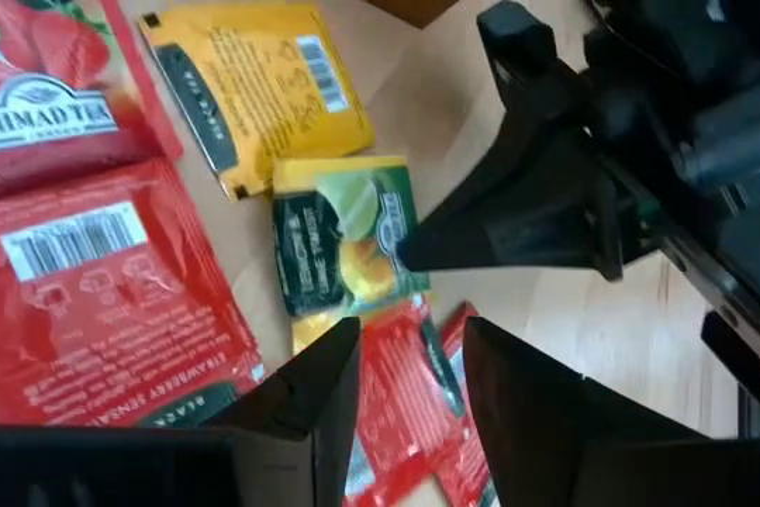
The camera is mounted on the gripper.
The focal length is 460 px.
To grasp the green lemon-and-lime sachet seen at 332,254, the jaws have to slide left.
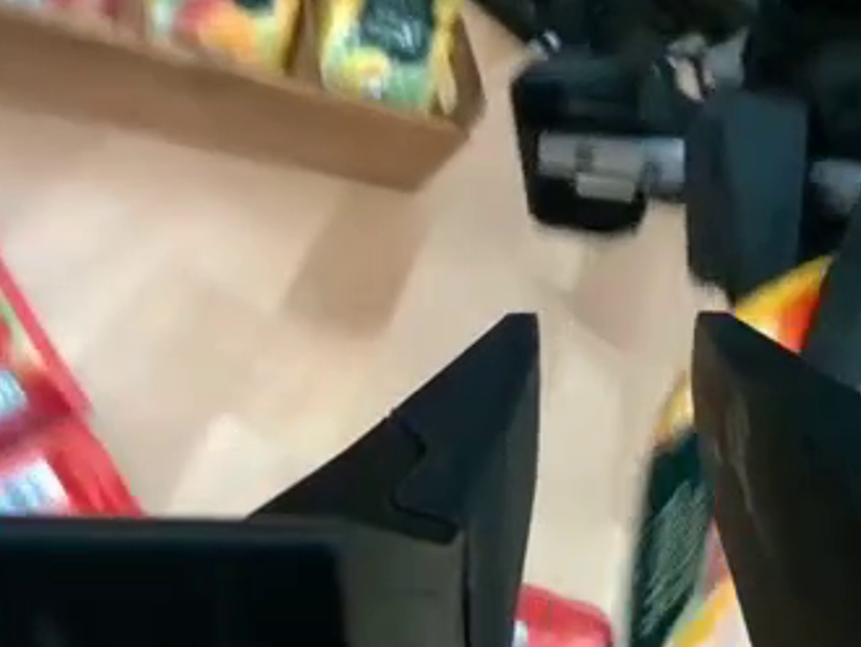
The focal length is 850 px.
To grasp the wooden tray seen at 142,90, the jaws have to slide left.
